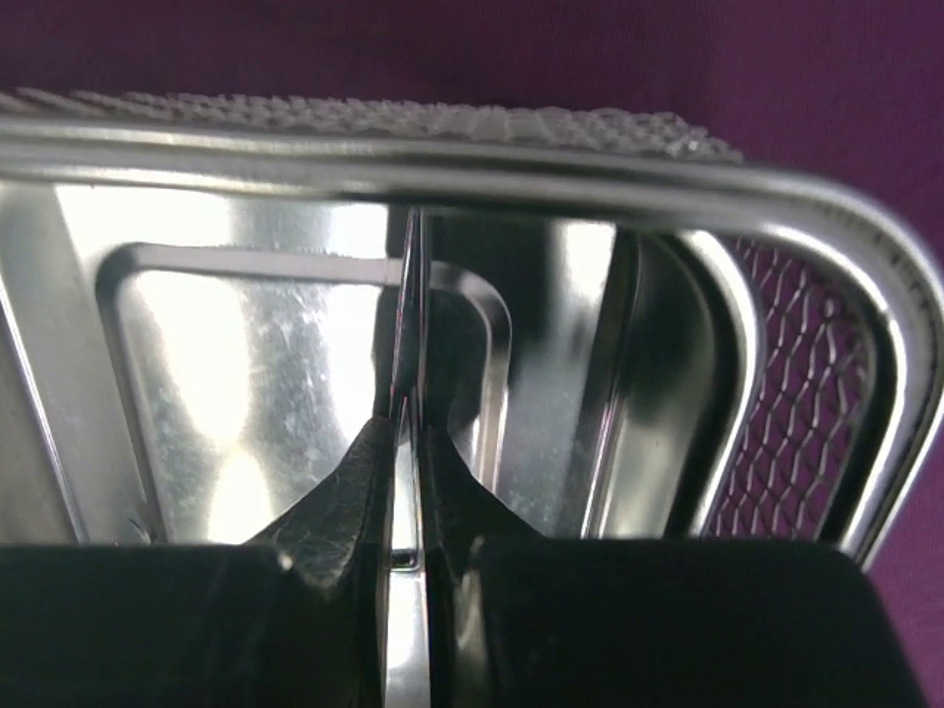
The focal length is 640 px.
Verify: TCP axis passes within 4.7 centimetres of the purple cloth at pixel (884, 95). no
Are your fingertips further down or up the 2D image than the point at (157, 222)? down
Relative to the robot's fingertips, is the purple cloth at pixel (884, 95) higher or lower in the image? higher
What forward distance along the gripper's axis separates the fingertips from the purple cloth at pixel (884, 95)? 3 centimetres
